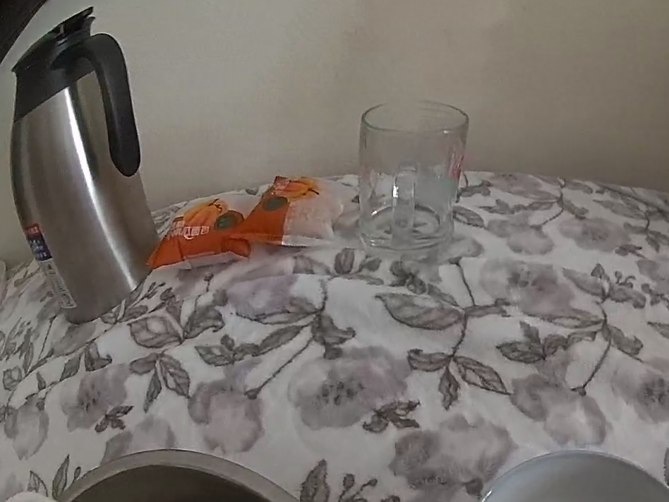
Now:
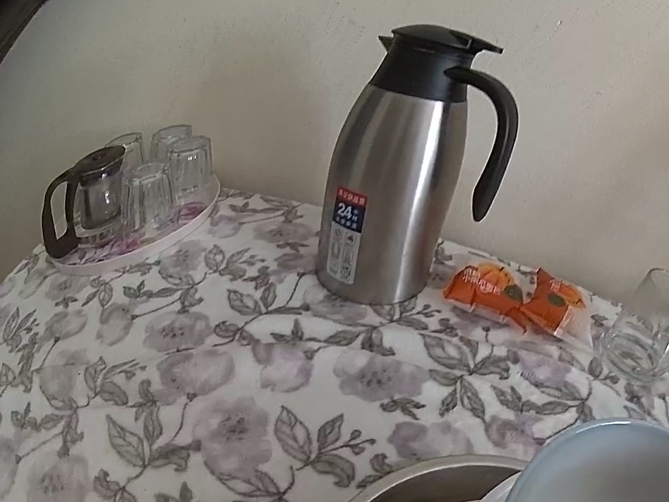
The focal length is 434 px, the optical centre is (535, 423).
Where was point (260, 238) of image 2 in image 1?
[30, 301]
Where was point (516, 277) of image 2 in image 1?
[233, 202]
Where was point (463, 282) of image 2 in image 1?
[166, 241]
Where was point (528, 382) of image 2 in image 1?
[247, 320]
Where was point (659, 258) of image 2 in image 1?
[440, 100]
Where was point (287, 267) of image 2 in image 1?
[44, 318]
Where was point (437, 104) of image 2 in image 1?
[65, 93]
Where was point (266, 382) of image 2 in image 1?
[20, 452]
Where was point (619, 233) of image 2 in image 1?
[375, 93]
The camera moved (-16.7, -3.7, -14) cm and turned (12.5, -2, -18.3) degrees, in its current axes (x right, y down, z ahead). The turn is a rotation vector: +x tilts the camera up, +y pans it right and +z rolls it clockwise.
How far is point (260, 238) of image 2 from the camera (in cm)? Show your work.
Match in image 1: (30, 301)
Lens distortion: too large to triangulate
Depth ≈ 40.1 cm
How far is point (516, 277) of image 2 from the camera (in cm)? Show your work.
Match in image 1: (233, 202)
Lens distortion: too large to triangulate
Depth ≈ 46.4 cm
